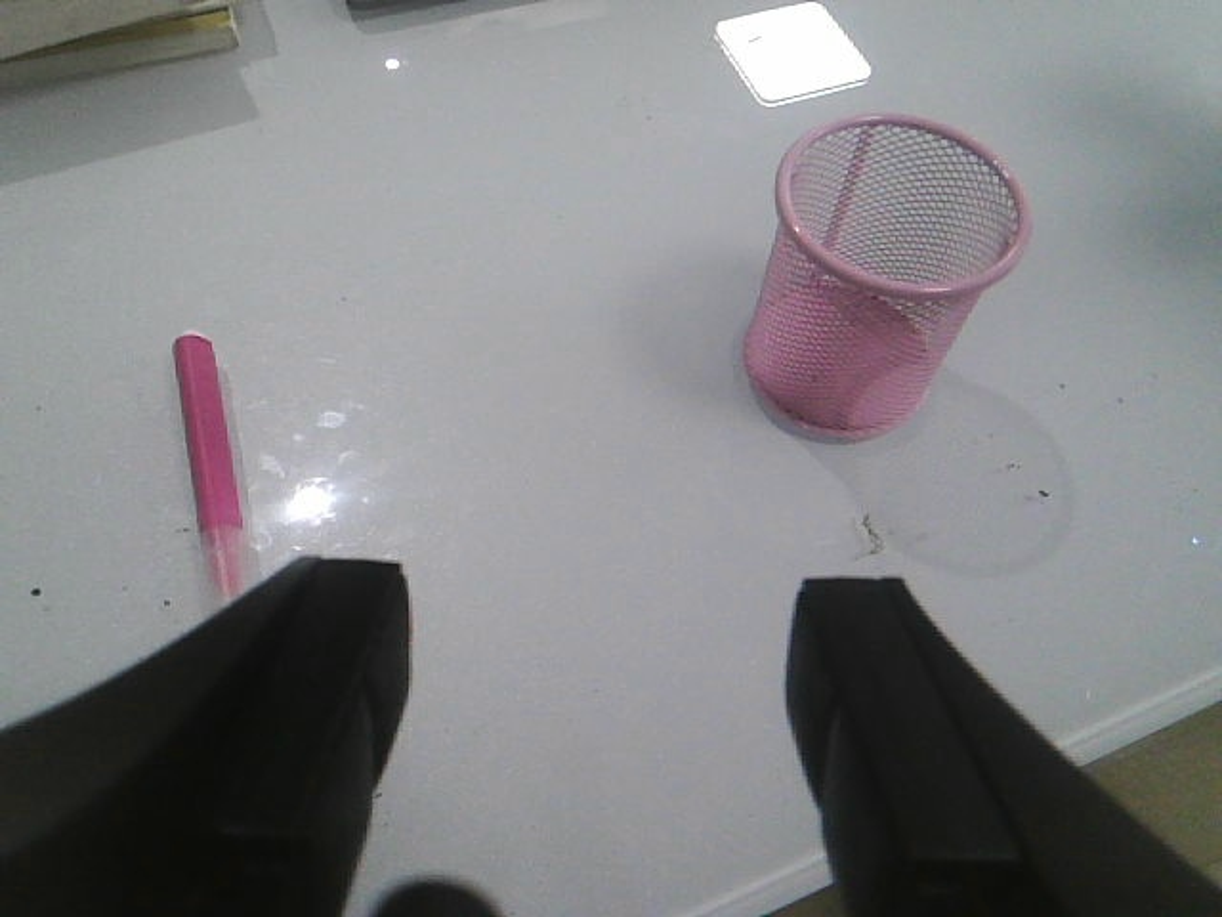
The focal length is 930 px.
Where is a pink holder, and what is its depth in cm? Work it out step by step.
Pixel: (905, 220)
Edges: (769, 399), (955, 130)
Size in the image = sqrt((955 - 769)^2 + (399 - 130)^2) = 327 px
Actual size ≈ 12.4 cm
Depth = focal length * actual size / size in the image = 930 * 12.4 / 327 = 35.3 cm
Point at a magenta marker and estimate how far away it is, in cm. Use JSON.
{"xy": [218, 505], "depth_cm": 35.6}
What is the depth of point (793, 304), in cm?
34.8
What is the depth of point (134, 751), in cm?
7.4
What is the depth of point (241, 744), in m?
0.08
